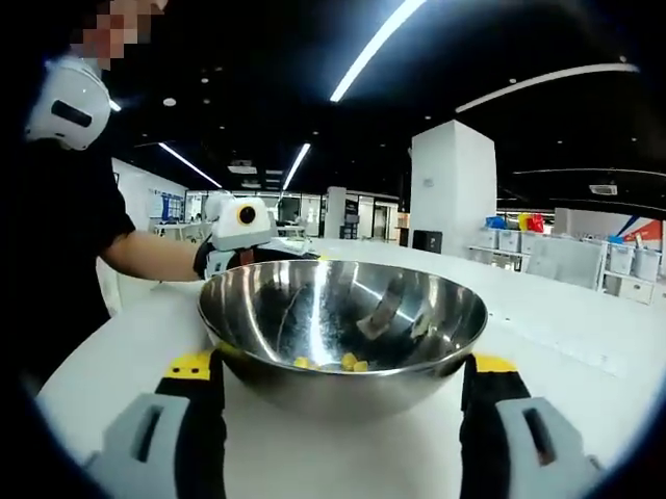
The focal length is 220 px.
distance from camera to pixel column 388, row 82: 211.0 cm
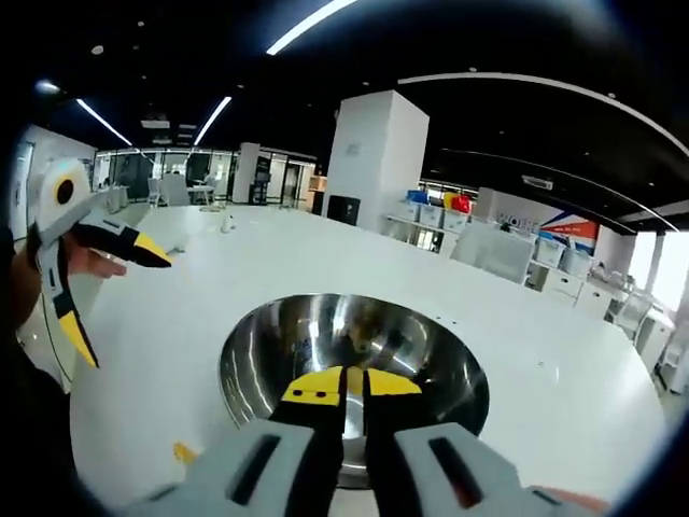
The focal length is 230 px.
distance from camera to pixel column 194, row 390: 16.4 cm
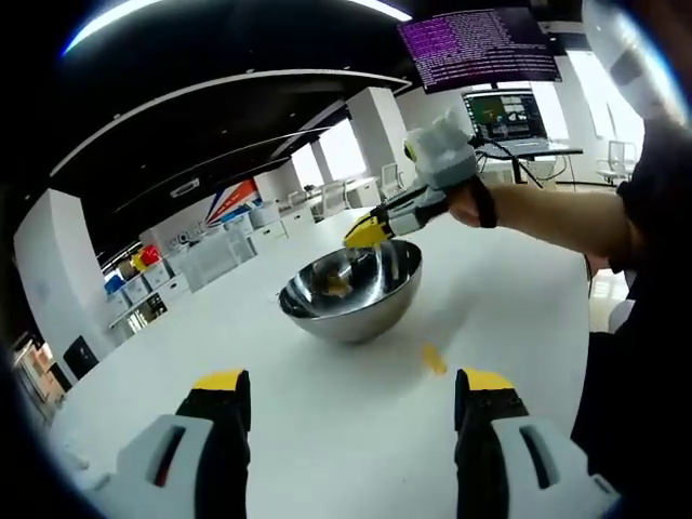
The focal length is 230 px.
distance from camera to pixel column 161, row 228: 560.2 cm
